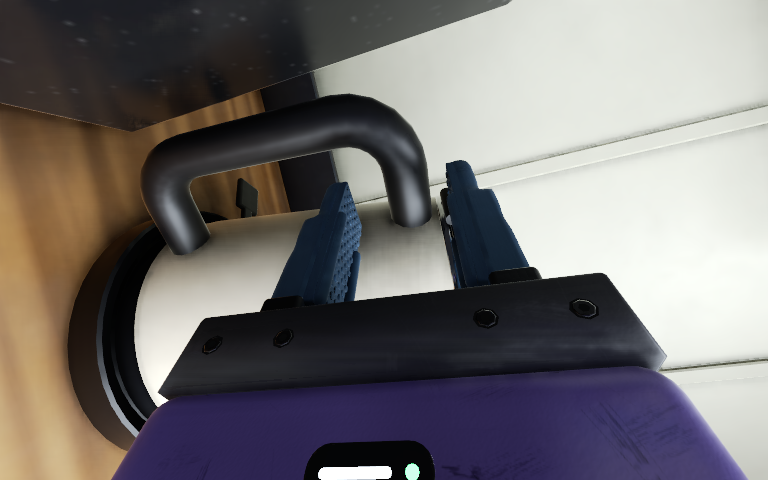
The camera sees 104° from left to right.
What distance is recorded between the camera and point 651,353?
4.8 centimetres

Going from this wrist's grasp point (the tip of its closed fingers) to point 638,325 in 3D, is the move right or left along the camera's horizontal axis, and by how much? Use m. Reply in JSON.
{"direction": "right", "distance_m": 0.036}

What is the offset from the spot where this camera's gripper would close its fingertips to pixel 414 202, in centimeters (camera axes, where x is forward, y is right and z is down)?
(0.6, 0.8, 0.2)

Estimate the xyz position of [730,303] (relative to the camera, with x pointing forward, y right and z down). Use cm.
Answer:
(37.3, 42.6, 7.8)

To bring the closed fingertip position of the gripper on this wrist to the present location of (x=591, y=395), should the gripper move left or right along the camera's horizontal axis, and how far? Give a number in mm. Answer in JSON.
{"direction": "right", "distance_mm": 22}

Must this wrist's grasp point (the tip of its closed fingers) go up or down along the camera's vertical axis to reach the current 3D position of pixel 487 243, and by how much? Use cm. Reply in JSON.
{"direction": "down", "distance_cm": 2.3}

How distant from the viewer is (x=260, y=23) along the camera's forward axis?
13.3 cm

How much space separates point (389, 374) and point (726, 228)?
0.514m

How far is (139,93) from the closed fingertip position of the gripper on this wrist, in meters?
0.153

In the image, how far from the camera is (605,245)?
0.389 metres

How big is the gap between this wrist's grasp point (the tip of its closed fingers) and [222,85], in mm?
125

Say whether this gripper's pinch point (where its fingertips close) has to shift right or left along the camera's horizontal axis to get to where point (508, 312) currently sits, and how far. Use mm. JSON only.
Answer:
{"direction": "right", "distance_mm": 16}

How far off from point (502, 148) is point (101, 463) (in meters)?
0.456

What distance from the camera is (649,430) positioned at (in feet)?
0.132

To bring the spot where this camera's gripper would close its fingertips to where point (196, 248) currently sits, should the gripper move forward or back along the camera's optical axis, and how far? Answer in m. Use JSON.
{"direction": "forward", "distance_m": 0.035}

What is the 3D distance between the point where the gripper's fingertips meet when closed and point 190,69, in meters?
0.125

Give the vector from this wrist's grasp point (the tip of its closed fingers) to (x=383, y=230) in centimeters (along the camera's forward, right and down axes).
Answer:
(1.8, -0.8, 1.6)

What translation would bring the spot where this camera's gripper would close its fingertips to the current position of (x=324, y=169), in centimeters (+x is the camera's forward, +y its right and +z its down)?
(27.2, -9.1, -7.7)

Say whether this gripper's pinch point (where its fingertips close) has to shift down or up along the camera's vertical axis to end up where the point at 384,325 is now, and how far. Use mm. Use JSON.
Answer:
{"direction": "down", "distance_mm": 39}

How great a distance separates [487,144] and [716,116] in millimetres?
254
